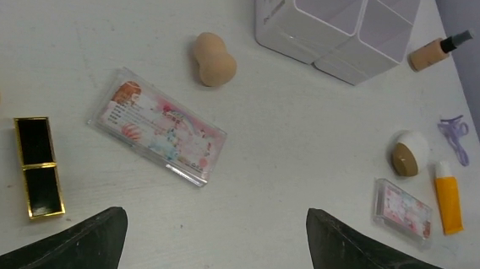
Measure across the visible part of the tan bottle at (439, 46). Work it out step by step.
Real size ≈ 3.4 cm
Edge pixels: (436, 39), (446, 57)
Size in the image = sqrt((446 - 436)^2 + (57 - 39)^2) = 21 px
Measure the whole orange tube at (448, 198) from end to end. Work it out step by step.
Real size ≈ 11.6 cm
Edge pixels: (442, 161), (455, 233)
Size in the image = sqrt((455 - 442)^2 + (233 - 161)^2) = 73 px
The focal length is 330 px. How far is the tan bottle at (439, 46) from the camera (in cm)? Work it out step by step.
Distance = focal length * real size / size in the image = 330 * 3.4 / 21 = 53.4 cm
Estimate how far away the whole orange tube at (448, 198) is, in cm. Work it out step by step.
Distance = focal length * real size / size in the image = 330 * 11.6 / 73 = 52.4 cm
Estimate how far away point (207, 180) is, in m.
0.323
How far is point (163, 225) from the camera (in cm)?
29.5
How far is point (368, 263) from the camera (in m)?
0.085
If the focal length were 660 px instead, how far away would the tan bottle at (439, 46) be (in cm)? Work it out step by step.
Distance = focal length * real size / size in the image = 660 * 3.4 / 21 = 106.9 cm
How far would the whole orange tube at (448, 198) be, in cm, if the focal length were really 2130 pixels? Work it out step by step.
Distance = focal length * real size / size in the image = 2130 * 11.6 / 73 = 338.5 cm
